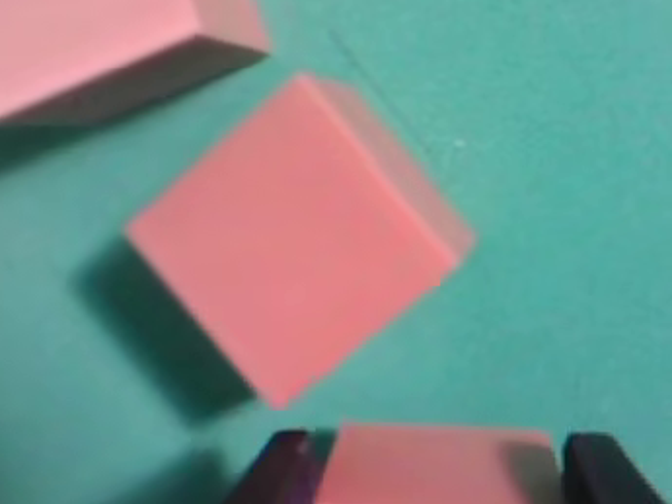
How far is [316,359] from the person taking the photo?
0.402ft

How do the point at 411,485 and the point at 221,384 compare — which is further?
the point at 221,384

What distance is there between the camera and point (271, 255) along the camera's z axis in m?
0.123

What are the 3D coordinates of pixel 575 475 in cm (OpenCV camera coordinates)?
(2.6, 2.5, 10.4)

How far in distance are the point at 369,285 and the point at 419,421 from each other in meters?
0.043

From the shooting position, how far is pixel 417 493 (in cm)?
11.0

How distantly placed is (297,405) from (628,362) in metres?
0.053

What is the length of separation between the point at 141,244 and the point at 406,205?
35 mm

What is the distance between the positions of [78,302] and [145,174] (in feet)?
0.080

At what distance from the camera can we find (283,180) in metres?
0.121

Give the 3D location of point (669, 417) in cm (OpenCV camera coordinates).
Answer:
(5.2, 2.6, 14.5)

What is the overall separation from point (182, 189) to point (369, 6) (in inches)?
1.82

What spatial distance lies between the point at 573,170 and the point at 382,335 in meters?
0.040

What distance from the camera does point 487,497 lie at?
0.109 m

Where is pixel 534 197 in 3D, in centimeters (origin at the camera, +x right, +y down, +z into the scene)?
(3.1, -0.8, 14.6)

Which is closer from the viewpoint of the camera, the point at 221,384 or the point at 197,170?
the point at 197,170

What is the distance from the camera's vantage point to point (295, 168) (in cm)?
12.0

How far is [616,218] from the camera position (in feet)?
0.471

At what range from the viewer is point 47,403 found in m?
0.168

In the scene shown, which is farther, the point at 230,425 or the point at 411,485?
the point at 230,425

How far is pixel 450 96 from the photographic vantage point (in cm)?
14.8
